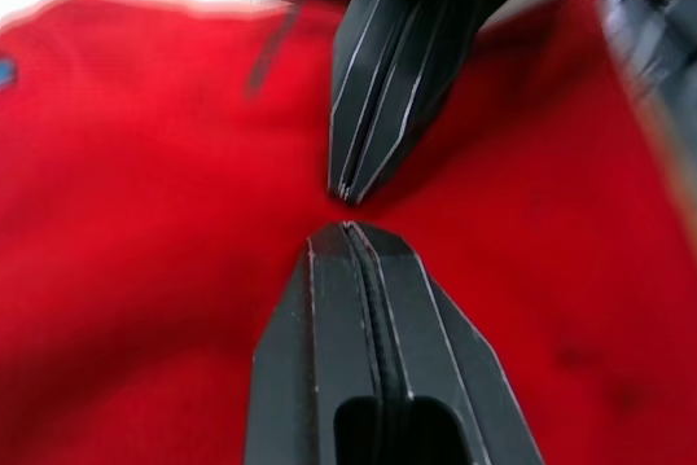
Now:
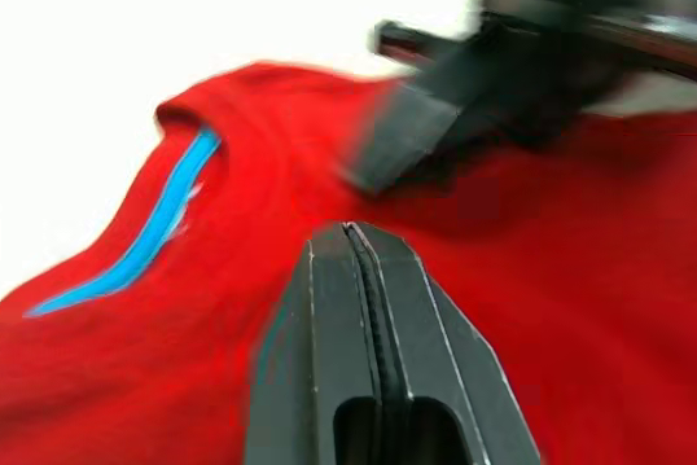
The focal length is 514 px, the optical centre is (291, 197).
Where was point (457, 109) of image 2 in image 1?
moved
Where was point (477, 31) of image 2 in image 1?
moved
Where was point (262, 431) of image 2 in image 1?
on the gripper
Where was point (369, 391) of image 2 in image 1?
on the gripper
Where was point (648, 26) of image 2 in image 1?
moved
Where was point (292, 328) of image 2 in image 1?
on the gripper
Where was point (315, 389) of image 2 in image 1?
on the gripper
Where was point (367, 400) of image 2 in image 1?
on the gripper
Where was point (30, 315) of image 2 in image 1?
out of view
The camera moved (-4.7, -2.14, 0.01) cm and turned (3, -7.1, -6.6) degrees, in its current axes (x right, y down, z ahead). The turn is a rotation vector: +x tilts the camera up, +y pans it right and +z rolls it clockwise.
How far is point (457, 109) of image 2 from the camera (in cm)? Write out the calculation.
Same point in image 1: it moved, so can't triangulate
Depth by eye ~ 12.4 cm
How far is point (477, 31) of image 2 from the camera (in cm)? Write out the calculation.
Same point in image 1: it moved, so can't triangulate
Depth by eye ~ 14.2 cm
